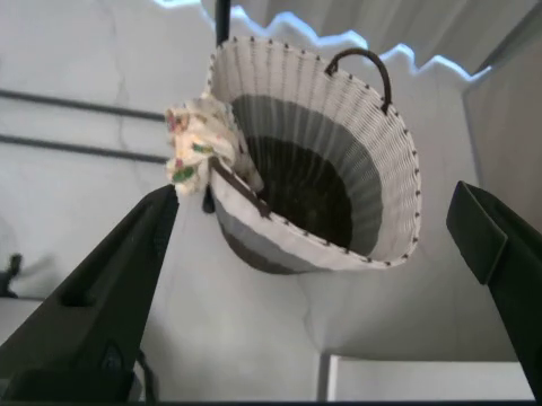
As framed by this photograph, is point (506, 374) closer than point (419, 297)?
Yes

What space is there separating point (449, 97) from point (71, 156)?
1.31 meters

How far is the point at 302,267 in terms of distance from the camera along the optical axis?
0.78 meters

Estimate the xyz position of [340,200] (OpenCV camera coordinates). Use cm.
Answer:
(18.4, -0.7, 96.4)

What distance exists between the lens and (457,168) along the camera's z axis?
1245 millimetres

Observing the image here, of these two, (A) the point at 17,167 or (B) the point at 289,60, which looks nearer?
(B) the point at 289,60

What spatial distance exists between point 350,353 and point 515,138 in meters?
0.84

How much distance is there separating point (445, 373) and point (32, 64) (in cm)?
131.6

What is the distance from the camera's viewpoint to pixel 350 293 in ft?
3.33

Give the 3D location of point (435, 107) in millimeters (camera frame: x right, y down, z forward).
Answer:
(612, -355, 1333)

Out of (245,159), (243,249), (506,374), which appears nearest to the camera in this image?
(506,374)

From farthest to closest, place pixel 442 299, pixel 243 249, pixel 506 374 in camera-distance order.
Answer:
1. pixel 442 299
2. pixel 243 249
3. pixel 506 374

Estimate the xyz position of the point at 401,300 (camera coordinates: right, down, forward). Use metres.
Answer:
(0.373, 0.279, 1.030)

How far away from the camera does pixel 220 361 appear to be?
0.91 m

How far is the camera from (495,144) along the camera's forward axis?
119.1 centimetres

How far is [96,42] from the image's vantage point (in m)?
1.19

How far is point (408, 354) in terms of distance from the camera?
975 mm

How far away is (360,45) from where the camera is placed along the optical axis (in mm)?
1353

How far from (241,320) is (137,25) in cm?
101.2

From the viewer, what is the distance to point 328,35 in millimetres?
1317

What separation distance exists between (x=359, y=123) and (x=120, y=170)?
2.209 ft

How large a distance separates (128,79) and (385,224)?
90.9 cm

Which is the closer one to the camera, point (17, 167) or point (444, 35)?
point (17, 167)
